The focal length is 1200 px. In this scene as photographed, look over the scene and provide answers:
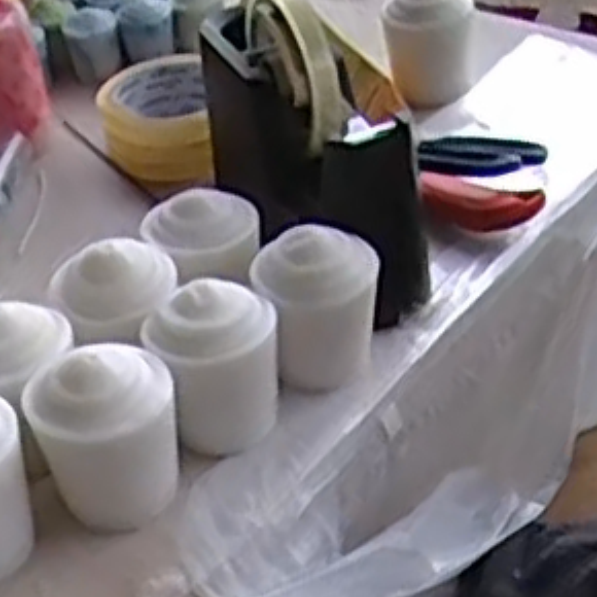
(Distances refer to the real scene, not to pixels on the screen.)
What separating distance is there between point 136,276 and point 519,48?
0.385 metres

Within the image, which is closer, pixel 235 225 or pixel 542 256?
pixel 235 225

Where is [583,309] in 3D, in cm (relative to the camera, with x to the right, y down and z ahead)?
(16.6, 0.7, 69.8)

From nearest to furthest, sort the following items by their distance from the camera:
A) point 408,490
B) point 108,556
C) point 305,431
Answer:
point 108,556 → point 305,431 → point 408,490

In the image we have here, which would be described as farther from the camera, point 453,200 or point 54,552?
point 453,200

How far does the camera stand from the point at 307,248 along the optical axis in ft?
1.735

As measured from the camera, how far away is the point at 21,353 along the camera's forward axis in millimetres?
506

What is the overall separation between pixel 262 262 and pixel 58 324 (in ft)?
0.308

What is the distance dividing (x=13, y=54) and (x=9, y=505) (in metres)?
0.354

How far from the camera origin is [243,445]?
53.1cm

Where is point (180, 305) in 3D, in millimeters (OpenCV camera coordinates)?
(-50, 3, 509)

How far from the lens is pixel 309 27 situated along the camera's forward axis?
1.909 ft

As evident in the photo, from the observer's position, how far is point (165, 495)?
1.651ft

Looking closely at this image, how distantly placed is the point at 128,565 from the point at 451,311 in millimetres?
212

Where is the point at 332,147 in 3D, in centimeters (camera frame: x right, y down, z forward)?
(1.5, -6.8, 54.5)

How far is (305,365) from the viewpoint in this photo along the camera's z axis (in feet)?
1.791

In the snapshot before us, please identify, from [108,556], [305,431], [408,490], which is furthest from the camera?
[408,490]

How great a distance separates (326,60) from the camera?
0.591 metres

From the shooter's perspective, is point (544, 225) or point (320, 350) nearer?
point (320, 350)

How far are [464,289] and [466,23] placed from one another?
0.225m

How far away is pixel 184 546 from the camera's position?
0.492 m

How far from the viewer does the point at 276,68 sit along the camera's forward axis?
60.6 centimetres

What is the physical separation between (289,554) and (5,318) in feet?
0.516
